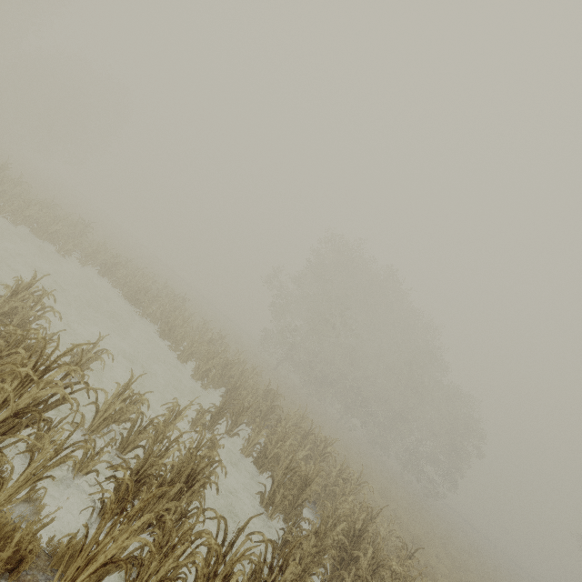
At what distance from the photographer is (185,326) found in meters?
15.6

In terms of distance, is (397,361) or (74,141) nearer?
(397,361)

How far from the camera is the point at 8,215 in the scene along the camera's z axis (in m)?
13.5

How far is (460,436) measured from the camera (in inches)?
1123

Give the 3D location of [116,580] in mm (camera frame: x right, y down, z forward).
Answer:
(-2670, 4440, 4461)

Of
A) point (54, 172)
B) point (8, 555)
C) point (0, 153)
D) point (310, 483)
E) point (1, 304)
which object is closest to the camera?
point (8, 555)

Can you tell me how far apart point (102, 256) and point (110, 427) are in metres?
14.1

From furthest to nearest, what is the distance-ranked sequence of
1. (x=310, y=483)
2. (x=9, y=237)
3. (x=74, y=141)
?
(x=74, y=141) → (x=9, y=237) → (x=310, y=483)

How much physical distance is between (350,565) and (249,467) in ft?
13.9

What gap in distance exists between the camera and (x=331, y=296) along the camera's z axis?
92.9 ft

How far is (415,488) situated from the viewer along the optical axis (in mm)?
31594

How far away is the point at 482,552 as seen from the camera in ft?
91.0

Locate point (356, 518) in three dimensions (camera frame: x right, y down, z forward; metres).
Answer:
(1.82, 6.37, 8.14)

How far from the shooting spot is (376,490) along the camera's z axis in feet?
56.1

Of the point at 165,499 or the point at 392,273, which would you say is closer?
the point at 165,499

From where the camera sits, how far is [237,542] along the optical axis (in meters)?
6.76

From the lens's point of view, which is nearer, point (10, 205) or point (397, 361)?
point (10, 205)
